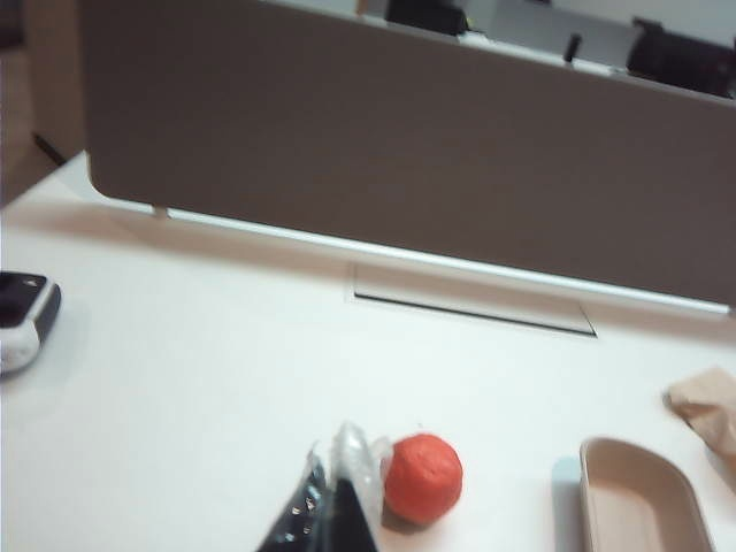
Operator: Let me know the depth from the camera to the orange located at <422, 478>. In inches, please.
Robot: 17.0
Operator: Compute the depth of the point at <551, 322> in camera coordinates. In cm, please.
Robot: 79.7
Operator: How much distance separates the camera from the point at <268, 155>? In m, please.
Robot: 0.756
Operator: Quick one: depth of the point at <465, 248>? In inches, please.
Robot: 33.1
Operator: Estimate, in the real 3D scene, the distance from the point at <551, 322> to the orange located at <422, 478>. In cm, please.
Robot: 44.2
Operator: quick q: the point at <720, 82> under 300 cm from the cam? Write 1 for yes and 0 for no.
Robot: 1
